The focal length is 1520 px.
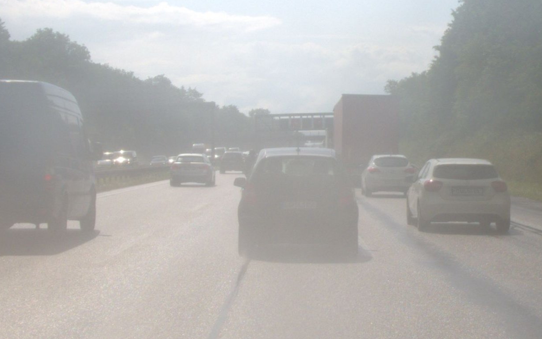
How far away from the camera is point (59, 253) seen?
21.7 meters

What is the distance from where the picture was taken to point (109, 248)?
2309 cm

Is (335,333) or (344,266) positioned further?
(344,266)

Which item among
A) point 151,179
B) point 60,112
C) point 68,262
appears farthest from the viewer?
point 151,179

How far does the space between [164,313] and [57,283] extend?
132 inches

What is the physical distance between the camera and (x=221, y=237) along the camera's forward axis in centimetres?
2594

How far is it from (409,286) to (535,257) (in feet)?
16.8

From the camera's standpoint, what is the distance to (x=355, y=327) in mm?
12974

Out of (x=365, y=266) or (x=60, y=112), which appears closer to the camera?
(x=365, y=266)

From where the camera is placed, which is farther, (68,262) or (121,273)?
(68,262)

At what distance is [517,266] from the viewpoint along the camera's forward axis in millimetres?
19872

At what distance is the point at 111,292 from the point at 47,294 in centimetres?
67

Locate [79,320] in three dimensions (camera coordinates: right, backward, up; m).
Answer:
(-1.70, -13.53, -1.33)

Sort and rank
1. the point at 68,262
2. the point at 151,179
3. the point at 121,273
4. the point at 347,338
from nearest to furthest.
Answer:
the point at 347,338 < the point at 121,273 < the point at 68,262 < the point at 151,179

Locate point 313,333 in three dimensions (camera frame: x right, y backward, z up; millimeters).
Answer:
(361, -12685, -1366)

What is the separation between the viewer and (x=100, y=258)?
825 inches

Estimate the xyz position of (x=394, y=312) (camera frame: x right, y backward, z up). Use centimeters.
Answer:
(116, -1424, -134)

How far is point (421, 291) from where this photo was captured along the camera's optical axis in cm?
1626

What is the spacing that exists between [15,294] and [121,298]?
1.17m

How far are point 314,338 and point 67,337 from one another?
1991 mm

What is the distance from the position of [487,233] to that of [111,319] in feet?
50.5

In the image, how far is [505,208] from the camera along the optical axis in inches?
1114

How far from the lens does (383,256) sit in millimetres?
21422
